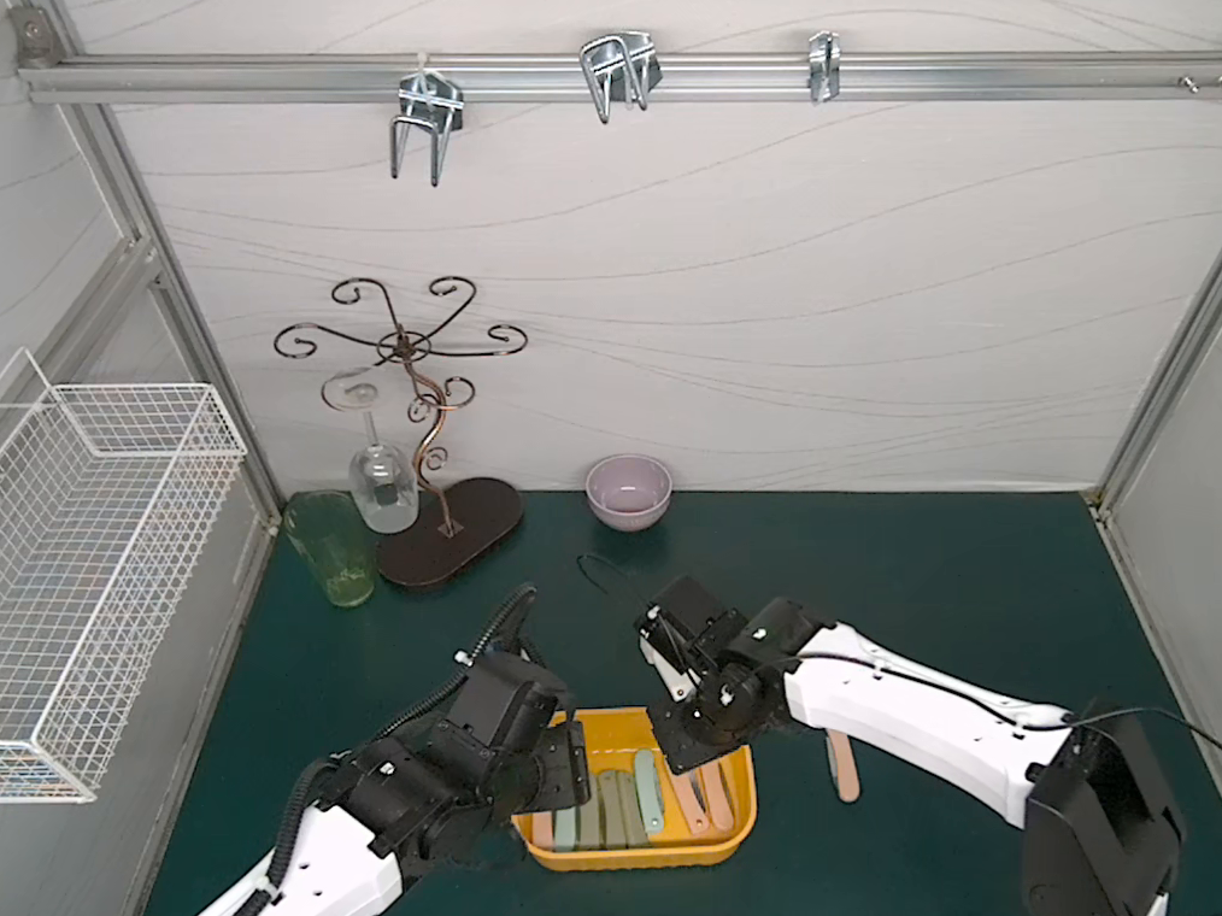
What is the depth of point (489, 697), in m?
0.58
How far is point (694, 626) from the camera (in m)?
0.69
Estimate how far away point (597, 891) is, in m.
0.90
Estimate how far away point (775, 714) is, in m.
0.64
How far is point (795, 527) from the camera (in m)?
1.24
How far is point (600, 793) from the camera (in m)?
0.94
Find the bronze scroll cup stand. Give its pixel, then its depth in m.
(454, 534), 1.179 m
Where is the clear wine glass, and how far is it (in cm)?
(394, 505), 94.3 cm
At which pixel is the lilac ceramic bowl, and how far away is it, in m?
(626, 494), 1.208 m
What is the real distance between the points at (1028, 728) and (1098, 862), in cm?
8.1
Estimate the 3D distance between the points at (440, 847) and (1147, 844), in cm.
42.0
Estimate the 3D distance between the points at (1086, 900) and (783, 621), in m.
0.26
